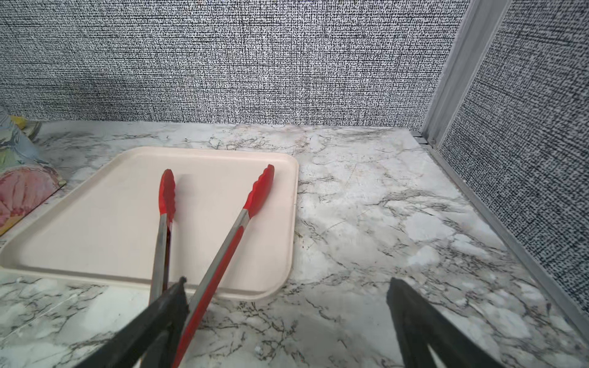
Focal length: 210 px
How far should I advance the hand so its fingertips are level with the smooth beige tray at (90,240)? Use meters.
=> The smooth beige tray at (90,240): 0.117m.
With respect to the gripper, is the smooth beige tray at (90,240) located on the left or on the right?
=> I'd say left.
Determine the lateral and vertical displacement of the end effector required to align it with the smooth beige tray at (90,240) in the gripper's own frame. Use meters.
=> You'd move 0.226m left and 0.077m down.
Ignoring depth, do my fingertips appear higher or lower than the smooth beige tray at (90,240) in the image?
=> The fingertips are lower in the image.
